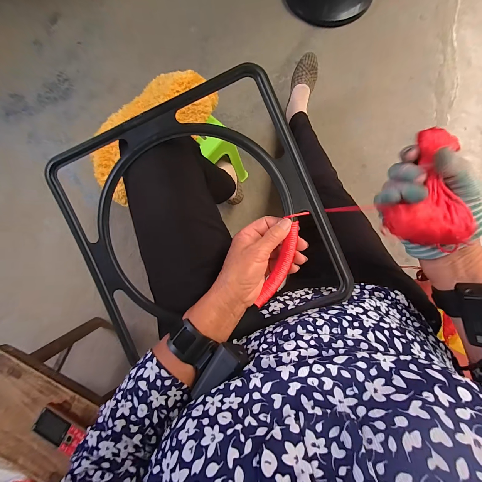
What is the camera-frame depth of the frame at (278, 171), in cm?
31.8
